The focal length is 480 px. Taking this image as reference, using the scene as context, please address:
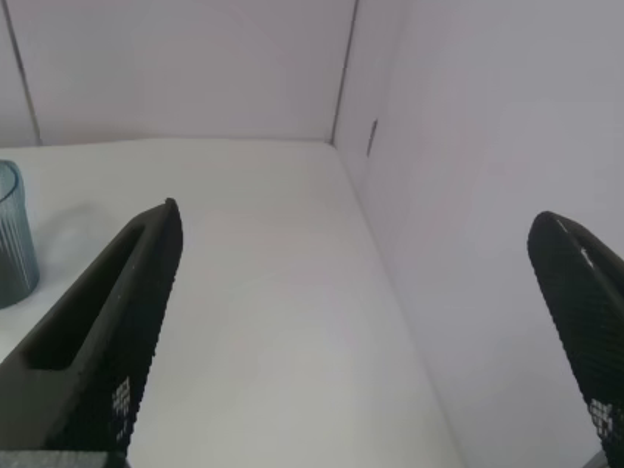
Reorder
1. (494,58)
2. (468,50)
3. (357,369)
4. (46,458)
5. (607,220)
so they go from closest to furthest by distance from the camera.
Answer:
(46,458) → (607,220) → (494,58) → (468,50) → (357,369)

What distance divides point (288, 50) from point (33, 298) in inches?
16.62

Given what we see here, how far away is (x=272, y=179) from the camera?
622 mm

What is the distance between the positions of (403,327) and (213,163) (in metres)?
0.332

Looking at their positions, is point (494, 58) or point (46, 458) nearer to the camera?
point (46, 458)

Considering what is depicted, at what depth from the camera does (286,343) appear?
0.429 meters

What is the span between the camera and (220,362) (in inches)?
15.93

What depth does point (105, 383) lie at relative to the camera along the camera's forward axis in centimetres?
7.8

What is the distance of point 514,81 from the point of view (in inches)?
12.61

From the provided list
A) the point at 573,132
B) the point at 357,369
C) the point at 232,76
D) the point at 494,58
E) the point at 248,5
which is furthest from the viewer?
the point at 232,76

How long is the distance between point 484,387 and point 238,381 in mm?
193

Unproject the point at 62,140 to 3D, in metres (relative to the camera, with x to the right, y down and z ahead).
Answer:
(-0.334, -0.124, 0.647)

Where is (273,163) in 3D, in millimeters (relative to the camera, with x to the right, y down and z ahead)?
(-52, -96, 654)

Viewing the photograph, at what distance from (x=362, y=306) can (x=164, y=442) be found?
22.0 cm

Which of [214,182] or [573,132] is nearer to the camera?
[573,132]

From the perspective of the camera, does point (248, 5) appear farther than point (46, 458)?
Yes

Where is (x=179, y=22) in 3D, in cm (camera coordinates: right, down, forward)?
(-16.1, -25.5, 58.6)

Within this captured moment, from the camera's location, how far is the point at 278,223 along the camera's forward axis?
0.557m

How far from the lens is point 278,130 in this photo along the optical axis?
702mm

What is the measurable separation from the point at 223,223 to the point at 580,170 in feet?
1.232

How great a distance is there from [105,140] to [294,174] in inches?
10.35

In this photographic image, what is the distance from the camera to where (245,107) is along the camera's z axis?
0.670m

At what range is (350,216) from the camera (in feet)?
1.924
